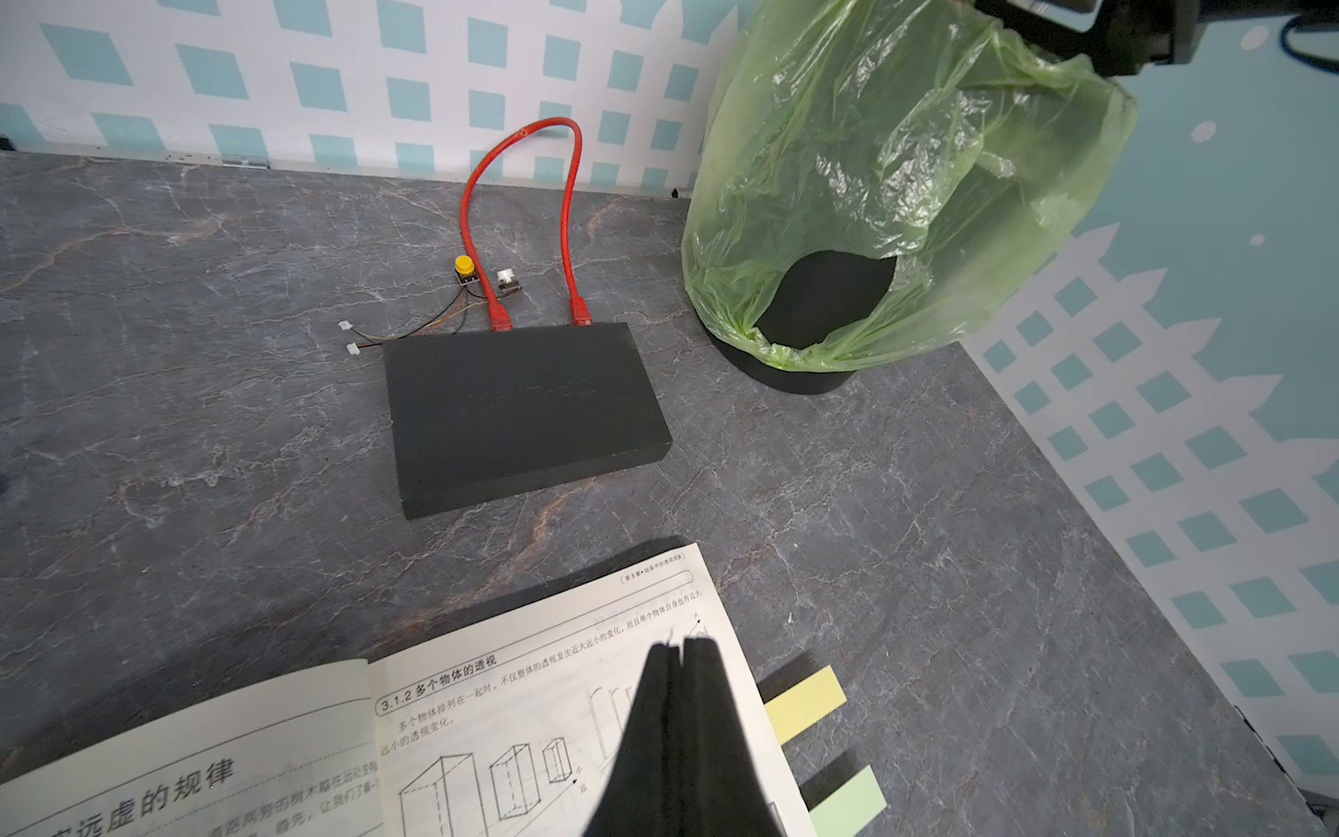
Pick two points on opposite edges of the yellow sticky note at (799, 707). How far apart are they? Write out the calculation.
True size ≈ 4.7 cm
Endpoints: (772, 725), (839, 683)
Size in pixels = sqrt((839 - 772)^2 + (725 - 683)^2) = 79 px
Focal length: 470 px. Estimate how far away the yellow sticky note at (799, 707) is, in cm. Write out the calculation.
Distance from the camera = focal length * true size / size in pixels = 470 * 4.7 / 79 = 28.0 cm
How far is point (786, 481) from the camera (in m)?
0.356
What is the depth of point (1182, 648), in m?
0.400
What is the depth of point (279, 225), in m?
0.327
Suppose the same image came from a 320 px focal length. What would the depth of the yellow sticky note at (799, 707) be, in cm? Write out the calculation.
Distance from the camera = focal length * true size / size in pixels = 320 * 4.7 / 79 = 19.0 cm
